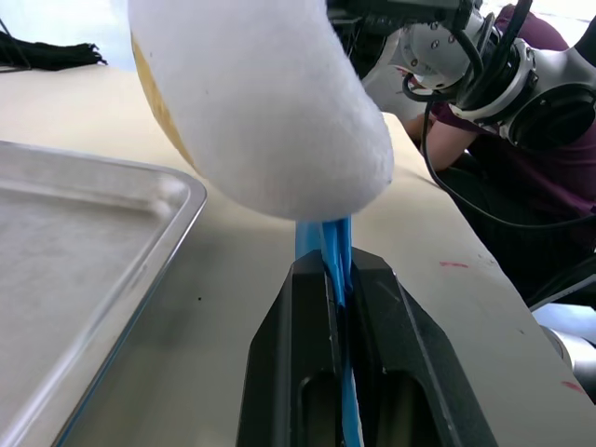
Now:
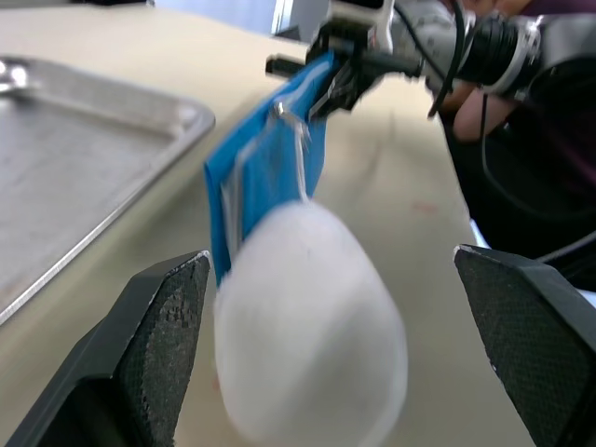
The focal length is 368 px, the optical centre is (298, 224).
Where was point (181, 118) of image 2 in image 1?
[165, 194]
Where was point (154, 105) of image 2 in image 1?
[130, 181]
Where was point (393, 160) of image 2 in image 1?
[398, 213]
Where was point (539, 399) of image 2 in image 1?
on the gripper
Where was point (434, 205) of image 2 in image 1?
[459, 261]
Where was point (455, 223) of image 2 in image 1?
[488, 279]
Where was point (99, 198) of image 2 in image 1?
[81, 315]
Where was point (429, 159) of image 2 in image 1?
[432, 207]
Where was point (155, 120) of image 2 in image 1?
[133, 197]
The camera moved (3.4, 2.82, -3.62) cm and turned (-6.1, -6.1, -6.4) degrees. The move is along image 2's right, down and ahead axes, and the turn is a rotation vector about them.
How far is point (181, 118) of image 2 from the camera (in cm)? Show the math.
Same point in image 1: (165, 194)
Lens distortion: small
With the camera's turn undone = (165, 194) rotated by (6.1, 6.1, 6.4) degrees = (212, 143)
Parallax in x = 212 - 181 = 31 px
Pixels from centre = 212 - 298 = -86 px
Depth = (focal length × move right - pixels from centre × move ahead) / parallax = (368 × 3.4 - (-86) × (-3.62)) / 31 = (1251.2 - 311.32) / 31 = 939.88 / 31 = 30.3 cm
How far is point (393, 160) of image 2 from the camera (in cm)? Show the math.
Same point in image 1: (398, 213)
Lens distortion: small
With the camera's turn undone = (398, 213) rotated by (6.1, 6.1, 6.4) degrees = (445, 186)
Parallax in x = 445 - 393 = 52 px
Pixels from centre = 445 - 298 = 147 px
Depth = (focal length × move right - pixels from centre × move ahead) / parallax = (368 × 3.4 - 147 × (-3.62)) / 52 = (1251.2 - (-532.14)) / 52 = 1783.34 / 52 = 34.3 cm
